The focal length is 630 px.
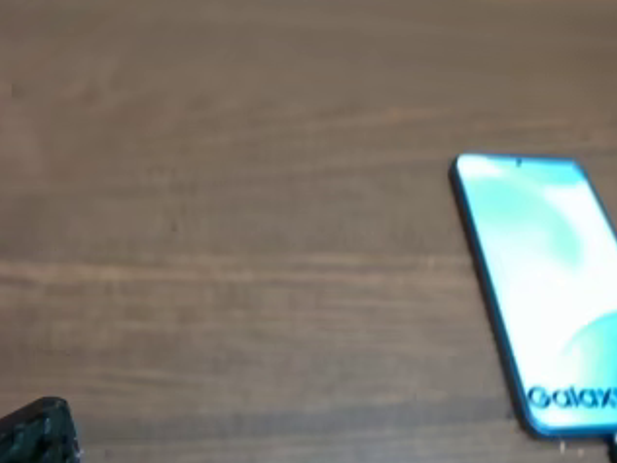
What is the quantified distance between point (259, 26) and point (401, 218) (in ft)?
0.615

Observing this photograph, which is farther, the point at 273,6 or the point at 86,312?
the point at 273,6

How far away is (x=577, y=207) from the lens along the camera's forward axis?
306 mm

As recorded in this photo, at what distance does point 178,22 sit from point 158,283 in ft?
0.694

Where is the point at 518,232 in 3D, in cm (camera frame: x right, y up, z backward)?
(9.9, 0.0, -28.9)

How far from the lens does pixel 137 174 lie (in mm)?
303

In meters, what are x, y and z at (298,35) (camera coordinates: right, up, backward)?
(-0.005, 0.127, -0.410)

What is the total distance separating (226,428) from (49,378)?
0.206 feet

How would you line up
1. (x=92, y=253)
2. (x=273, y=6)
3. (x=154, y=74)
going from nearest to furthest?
(x=92, y=253), (x=154, y=74), (x=273, y=6)

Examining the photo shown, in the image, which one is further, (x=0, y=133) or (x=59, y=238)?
(x=0, y=133)

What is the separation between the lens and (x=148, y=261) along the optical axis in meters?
0.267

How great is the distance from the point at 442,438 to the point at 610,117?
0.264 m

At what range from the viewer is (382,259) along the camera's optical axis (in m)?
0.280

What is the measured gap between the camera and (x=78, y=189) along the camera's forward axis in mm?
292

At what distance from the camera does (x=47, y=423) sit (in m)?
0.092

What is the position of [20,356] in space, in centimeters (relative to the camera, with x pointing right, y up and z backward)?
(-9.8, -4.3, -23.3)

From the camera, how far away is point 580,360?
241mm

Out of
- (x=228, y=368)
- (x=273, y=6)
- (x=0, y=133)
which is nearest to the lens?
(x=228, y=368)

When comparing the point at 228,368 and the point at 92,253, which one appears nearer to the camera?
the point at 228,368

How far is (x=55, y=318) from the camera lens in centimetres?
24.5

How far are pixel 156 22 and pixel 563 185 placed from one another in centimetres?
26.4

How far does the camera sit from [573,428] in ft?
0.726

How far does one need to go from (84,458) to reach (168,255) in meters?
0.087
